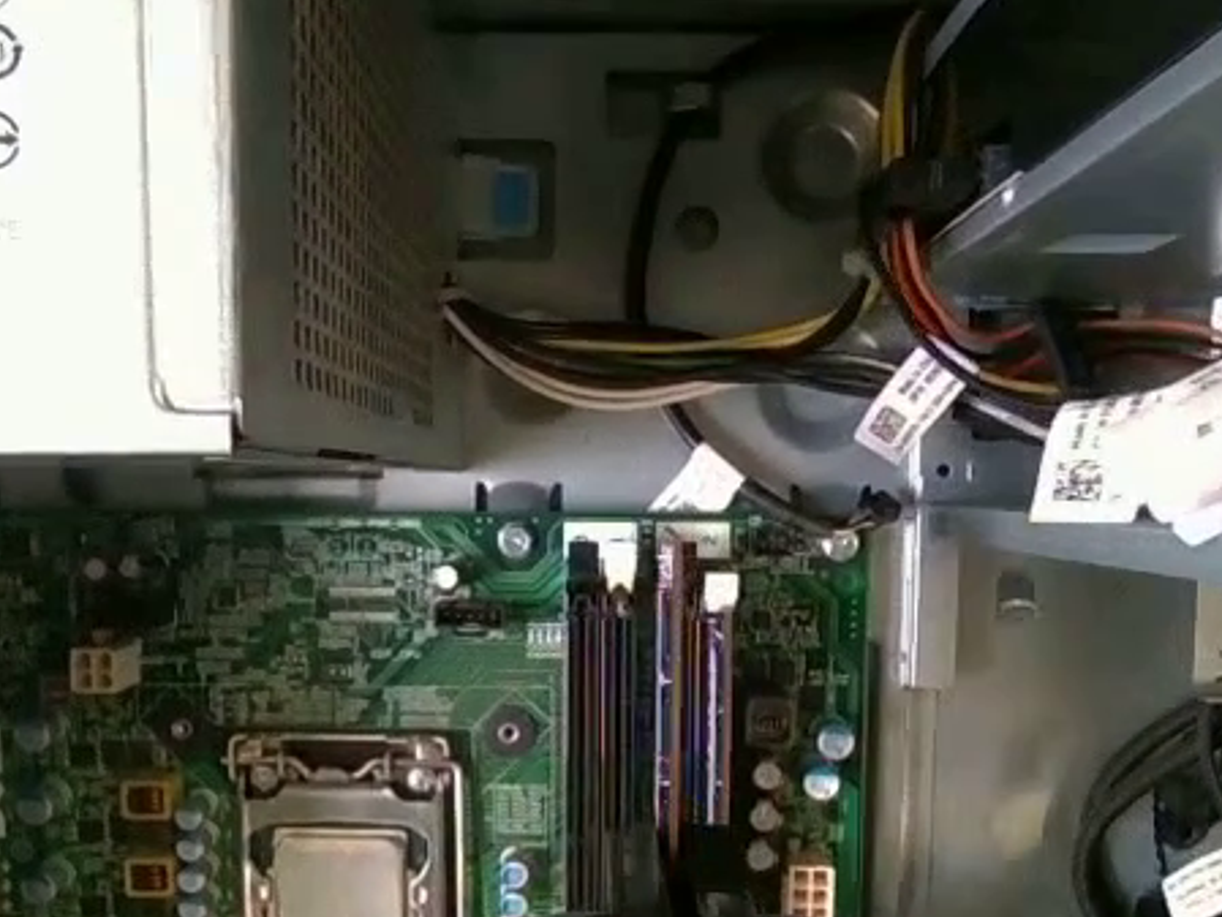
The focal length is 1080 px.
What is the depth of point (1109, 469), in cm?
13.5
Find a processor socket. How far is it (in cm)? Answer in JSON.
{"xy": [355, 863], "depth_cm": 24.3}
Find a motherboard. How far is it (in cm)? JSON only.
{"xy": [118, 774], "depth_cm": 24.6}
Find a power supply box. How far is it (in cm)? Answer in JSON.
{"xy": [72, 194], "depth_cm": 9.5}
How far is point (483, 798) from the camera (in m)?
0.247
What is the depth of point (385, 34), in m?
0.167
